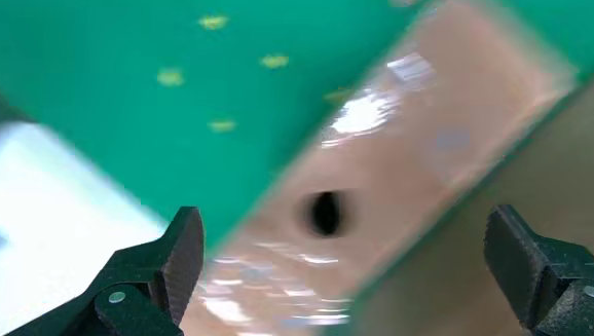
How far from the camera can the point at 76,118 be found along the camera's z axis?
0.421 m

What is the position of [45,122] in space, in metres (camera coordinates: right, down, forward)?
(-0.234, -0.043, 0.429)

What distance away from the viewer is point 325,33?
0.351 metres

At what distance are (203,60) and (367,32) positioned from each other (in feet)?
0.444

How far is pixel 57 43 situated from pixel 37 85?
0.047 m

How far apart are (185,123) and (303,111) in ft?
0.349

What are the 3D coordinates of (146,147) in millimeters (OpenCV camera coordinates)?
(-137, -18, 415)

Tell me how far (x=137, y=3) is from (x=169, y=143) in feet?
0.384

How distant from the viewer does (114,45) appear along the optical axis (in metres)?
0.391

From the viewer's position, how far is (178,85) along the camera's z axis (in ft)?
1.278

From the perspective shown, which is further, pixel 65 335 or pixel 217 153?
pixel 217 153

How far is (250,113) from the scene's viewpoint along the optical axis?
38.4cm

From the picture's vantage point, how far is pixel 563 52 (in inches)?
12.57

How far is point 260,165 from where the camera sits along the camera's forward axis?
0.396 meters

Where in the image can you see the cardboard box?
(371, 209)

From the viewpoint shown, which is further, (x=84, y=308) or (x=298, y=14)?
(x=298, y=14)

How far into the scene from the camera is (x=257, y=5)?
356 millimetres
